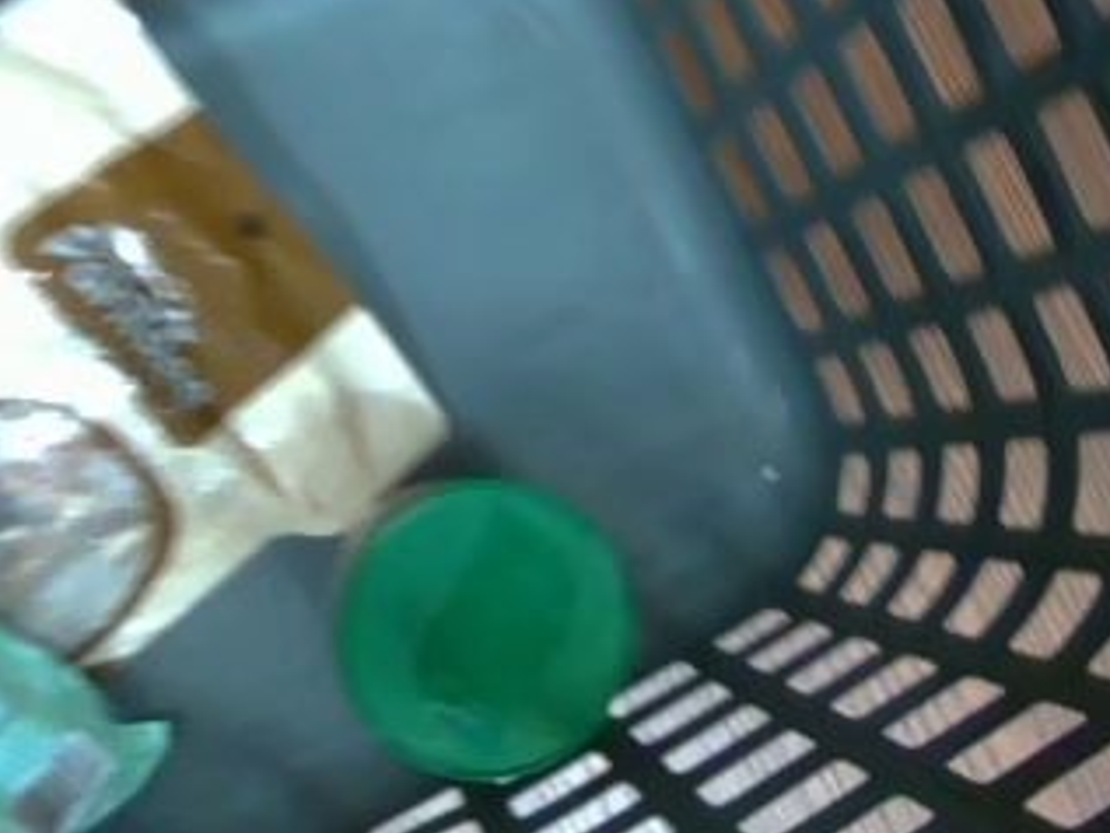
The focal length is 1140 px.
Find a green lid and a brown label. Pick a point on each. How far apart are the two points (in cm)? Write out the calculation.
Green lid: pixel (488, 642), depth ≈ 25.0 cm
Brown label: pixel (162, 250), depth ≈ 29.3 cm
Offset across the image ≈ 12.6 cm
Depth offset = 29.3 − 25.0 = 4.3 cm
Distance = √(offset across the image² + depth offset²) = √(12.6² + 4.3²) = 13.3 cm
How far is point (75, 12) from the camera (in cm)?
28.5
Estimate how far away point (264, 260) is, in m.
0.305
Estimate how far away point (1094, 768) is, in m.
0.196
